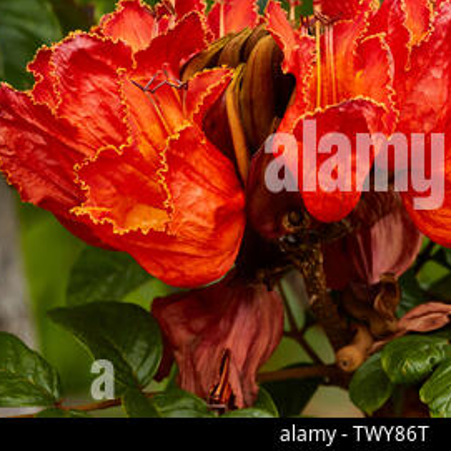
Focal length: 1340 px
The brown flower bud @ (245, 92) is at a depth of 19.6 inches.
